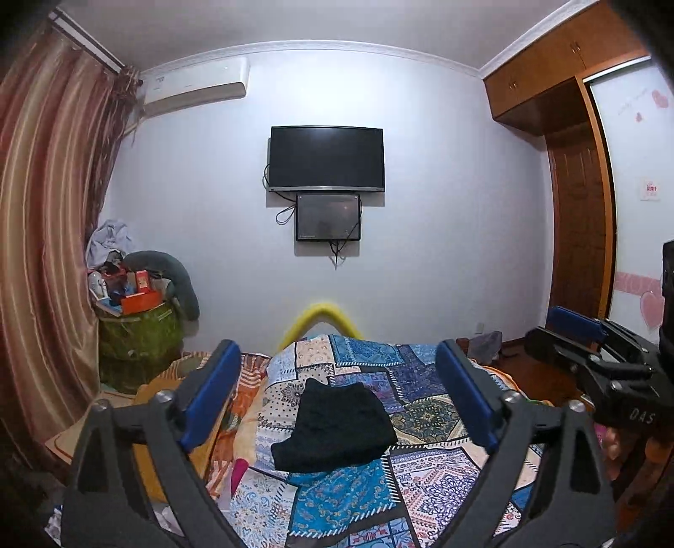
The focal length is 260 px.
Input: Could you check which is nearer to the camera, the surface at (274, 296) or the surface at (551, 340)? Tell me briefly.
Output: The surface at (551, 340), it seems.
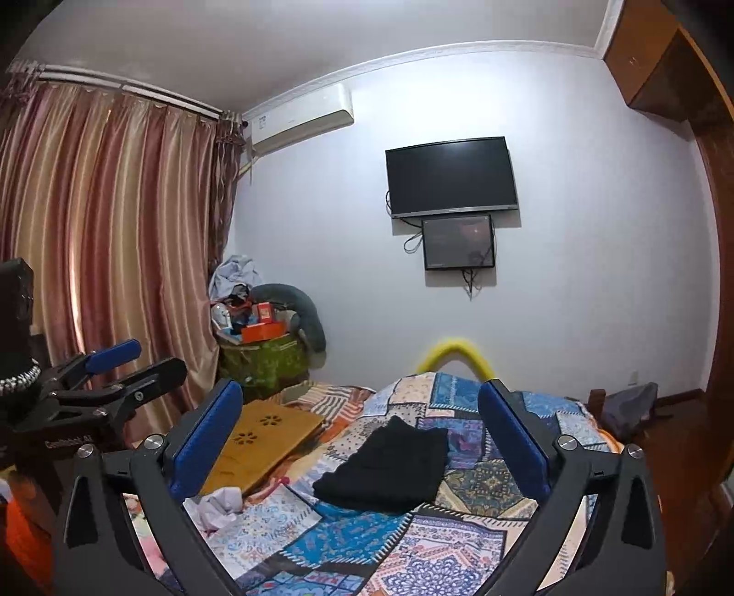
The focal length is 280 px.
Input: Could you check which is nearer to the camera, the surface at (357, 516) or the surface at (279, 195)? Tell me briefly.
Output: The surface at (357, 516), it seems.
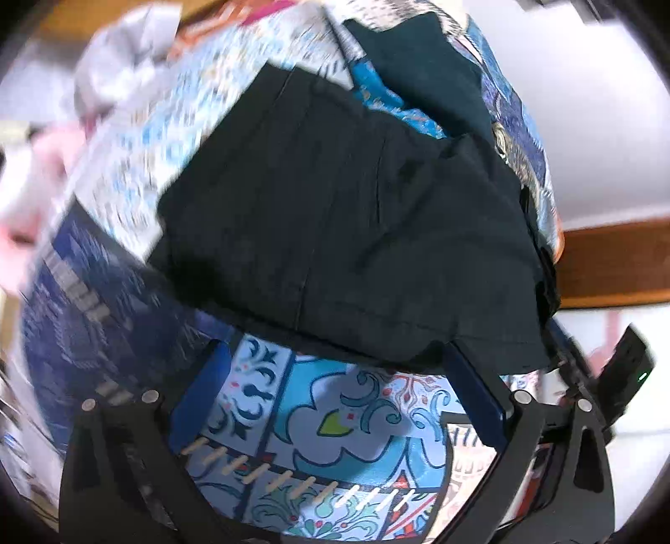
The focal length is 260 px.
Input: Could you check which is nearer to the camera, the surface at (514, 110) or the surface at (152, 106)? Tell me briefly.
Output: The surface at (152, 106), it seems.
